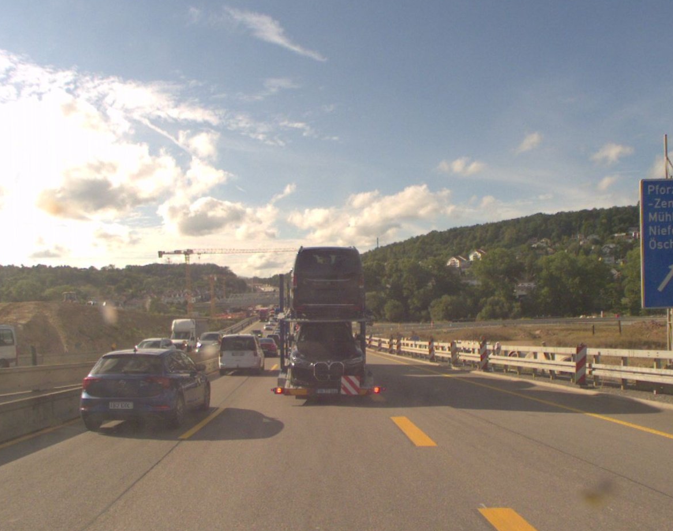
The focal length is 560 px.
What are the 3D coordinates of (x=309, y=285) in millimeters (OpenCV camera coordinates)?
(-686, 515, 13615)

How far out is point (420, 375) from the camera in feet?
73.9

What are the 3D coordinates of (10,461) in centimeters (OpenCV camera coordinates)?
(-430, 254, 685)

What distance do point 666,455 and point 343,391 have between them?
6960mm

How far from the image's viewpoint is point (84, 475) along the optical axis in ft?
20.1

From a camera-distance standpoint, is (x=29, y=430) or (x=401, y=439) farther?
(x=29, y=430)

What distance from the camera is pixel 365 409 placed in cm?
1201

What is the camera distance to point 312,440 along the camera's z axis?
8.19 meters

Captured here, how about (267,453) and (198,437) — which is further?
(198,437)

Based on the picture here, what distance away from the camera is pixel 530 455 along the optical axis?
7069 millimetres

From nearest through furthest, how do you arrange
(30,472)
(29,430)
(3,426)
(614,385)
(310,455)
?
(30,472)
(310,455)
(3,426)
(29,430)
(614,385)

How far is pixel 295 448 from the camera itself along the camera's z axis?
7582 millimetres

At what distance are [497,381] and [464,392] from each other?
4.10m

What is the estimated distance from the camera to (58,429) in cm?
940

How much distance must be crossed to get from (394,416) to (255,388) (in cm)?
776

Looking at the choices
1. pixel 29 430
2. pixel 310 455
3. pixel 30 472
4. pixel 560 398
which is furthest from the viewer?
pixel 560 398

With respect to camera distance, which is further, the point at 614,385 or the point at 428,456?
the point at 614,385

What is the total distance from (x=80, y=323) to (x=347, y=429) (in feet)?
161

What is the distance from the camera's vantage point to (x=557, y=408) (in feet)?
38.7

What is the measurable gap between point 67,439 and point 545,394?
1145 centimetres

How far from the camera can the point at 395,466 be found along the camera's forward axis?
6513 mm

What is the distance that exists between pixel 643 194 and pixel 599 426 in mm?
6797

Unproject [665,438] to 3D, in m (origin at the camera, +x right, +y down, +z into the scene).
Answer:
(4.76, 2.51, 8.21)
